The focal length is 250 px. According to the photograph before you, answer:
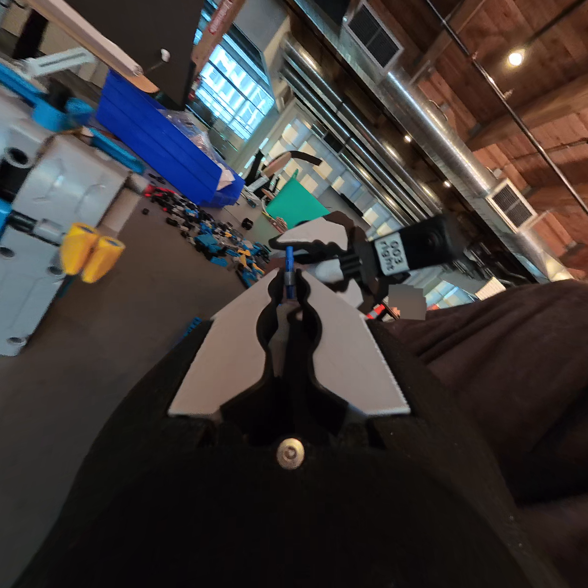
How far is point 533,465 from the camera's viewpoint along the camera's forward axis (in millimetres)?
233

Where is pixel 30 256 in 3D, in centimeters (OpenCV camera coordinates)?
(-11.2, -1.6, 10.5)

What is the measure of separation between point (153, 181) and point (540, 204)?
189.08 inches

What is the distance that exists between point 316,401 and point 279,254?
9.15 inches

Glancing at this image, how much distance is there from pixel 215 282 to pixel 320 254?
198 mm

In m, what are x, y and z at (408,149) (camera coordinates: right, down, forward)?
(2.184, -2.770, 4.722)

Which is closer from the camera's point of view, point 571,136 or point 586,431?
point 586,431

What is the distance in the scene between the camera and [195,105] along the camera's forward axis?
4867 mm

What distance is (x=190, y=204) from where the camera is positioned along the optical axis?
51.0 cm

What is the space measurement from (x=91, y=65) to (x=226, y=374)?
475.7 centimetres

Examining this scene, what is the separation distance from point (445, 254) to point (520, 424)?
203 mm

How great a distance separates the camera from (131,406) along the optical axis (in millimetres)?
65

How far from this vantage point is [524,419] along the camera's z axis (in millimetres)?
258

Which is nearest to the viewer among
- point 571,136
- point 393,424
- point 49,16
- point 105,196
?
point 393,424

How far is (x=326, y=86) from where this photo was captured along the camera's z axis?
445.2 cm

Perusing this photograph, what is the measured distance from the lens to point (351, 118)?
4.694m

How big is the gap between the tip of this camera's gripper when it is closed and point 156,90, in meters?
0.514

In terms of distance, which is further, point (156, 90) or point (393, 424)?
point (156, 90)

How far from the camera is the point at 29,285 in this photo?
0.111 m

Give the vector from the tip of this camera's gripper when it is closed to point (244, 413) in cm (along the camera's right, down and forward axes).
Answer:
(-1.4, 4.7, -8.5)

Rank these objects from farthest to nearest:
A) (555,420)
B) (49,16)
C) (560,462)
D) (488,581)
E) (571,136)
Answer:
(571,136) > (49,16) > (555,420) > (560,462) > (488,581)

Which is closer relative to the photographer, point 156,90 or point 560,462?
point 560,462

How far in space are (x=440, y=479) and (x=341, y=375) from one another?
0.031 meters

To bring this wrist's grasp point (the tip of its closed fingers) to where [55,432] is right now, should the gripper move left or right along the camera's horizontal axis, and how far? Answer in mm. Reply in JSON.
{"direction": "left", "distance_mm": 115}

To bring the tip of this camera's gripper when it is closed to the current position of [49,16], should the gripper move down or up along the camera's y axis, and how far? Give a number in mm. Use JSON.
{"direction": "up", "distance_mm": 306}

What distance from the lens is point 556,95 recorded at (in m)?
2.395

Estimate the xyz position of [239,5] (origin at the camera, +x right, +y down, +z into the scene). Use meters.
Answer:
(-0.726, -3.874, 3.311)
